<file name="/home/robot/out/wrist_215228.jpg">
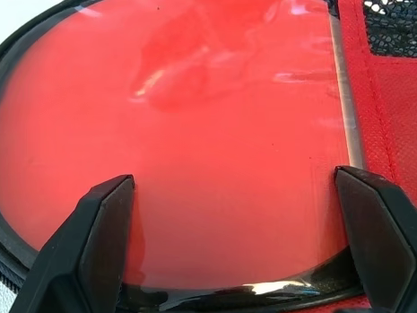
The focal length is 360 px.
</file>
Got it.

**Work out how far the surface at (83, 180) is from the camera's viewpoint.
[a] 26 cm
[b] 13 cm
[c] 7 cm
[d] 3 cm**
b

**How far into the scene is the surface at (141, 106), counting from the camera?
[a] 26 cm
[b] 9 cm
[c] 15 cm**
c

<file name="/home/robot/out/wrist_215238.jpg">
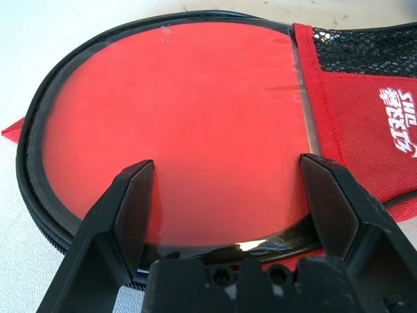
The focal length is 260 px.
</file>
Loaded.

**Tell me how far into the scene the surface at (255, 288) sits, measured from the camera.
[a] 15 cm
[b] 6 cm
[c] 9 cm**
b

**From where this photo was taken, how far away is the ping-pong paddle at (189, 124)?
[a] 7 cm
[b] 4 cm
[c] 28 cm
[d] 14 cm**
d

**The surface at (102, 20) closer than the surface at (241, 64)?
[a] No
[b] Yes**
a

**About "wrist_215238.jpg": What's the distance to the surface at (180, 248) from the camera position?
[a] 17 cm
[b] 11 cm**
b

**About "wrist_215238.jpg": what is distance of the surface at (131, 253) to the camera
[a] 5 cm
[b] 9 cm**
b

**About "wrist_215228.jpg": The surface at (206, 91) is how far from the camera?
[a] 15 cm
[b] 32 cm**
a

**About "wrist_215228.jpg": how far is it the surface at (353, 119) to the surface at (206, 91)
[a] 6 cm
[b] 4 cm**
a

